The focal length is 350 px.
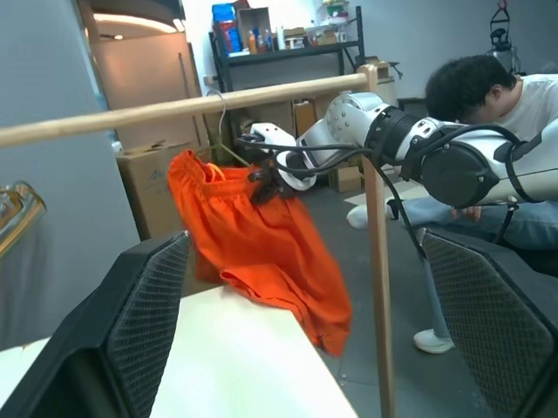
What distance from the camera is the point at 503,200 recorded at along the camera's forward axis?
317mm

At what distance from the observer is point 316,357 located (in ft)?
1.296

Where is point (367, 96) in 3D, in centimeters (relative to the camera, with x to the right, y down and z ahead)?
(10.6, -13.8, 41.4)

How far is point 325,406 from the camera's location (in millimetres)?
334

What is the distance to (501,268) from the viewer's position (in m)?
0.070

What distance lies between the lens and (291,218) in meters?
0.491

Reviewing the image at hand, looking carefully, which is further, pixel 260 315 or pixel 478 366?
pixel 260 315

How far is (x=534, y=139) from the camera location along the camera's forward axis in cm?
29.5

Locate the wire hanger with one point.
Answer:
[222, 141]

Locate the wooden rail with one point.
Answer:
(174, 109)

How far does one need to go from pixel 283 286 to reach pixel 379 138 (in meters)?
0.257

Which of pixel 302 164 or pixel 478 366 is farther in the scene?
pixel 302 164

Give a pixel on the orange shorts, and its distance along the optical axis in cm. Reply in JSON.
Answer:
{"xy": [261, 234], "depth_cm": 50.5}

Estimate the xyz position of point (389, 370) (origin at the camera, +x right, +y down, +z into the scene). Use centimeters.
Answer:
(26.9, 39.3, 84.1)

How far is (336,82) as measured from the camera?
1.680ft

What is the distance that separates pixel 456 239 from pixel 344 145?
12.99 inches

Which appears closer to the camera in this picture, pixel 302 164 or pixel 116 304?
pixel 116 304

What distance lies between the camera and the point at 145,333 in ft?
0.227

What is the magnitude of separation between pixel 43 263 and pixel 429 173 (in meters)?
0.712

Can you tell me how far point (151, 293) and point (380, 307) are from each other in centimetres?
82.2
